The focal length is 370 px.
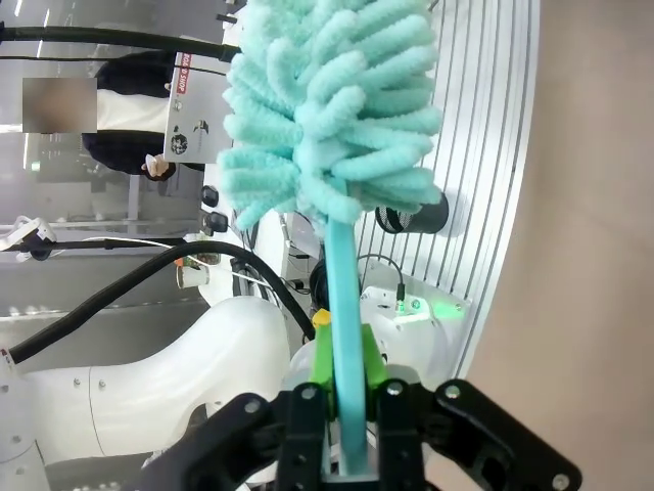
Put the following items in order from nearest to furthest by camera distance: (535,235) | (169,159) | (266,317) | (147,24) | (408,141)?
(408,141), (535,235), (266,317), (169,159), (147,24)

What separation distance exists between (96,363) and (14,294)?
2.713 ft

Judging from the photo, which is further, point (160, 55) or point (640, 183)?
point (160, 55)

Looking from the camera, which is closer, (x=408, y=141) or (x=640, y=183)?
(x=408, y=141)

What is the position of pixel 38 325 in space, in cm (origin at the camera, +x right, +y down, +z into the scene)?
(-205.4, 51.5, 200.4)

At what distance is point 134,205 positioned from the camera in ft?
7.727

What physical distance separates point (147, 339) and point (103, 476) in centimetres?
131.1

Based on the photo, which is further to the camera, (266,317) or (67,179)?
(67,179)

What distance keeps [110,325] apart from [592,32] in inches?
116.41

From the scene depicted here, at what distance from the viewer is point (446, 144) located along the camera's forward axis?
58.3 cm

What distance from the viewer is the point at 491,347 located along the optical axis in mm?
387

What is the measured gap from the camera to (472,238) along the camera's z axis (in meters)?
0.552

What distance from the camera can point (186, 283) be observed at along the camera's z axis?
3.789 ft

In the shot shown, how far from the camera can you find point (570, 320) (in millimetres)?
313

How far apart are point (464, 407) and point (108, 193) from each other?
2.684 metres

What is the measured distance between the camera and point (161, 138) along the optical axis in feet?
4.487

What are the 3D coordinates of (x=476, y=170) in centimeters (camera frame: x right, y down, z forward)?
(23.6, -13.1, 54.0)

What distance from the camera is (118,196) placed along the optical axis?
7.479 feet

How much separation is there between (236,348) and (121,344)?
2.628m

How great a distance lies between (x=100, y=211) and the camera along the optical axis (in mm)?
2211

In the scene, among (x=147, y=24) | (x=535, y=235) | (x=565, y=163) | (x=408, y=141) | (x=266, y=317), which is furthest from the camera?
(x=147, y=24)

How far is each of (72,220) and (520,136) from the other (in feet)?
8.494

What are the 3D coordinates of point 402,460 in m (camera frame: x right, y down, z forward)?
(0.017, 0.048, 0.074)
